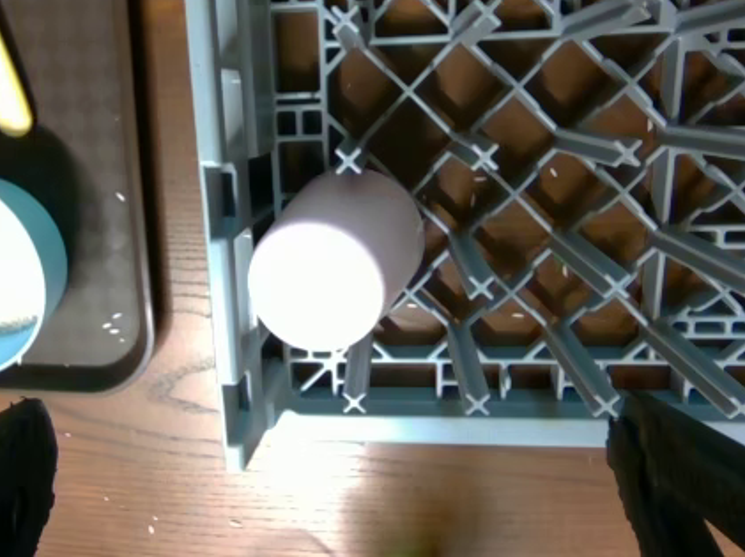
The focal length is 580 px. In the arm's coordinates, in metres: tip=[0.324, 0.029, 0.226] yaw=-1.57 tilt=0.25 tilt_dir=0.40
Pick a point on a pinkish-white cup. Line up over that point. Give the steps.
Pinkish-white cup: at (328, 266)
Going straight down, the gripper lands at: (356, 258)
Offset right in the image ~ -0.011 m
Offset up in the image ~ -0.003 m
Image right, in the arm's axes = (cos(yaw), sin(yaw)) = (cos(-1.57), sin(-1.57)) = (0.001, -1.000)
Image up, in the arm's axes = (-sin(yaw), cos(yaw)) = (1.000, 0.001)
Move = offset right * image right + offset up * image up = -0.011 * (0.001, -1.000) + (-0.003) * (1.000, 0.001) = (-0.003, 0.011) m
New position = tip + move = (0.324, 0.029) + (-0.003, 0.011) = (0.321, 0.040) m
Length of the move = sqrt((-0.003)**2 + 0.011**2) = 0.011 m
Lined up already (within 0.02 m)? 0.011 < 0.02, so yes
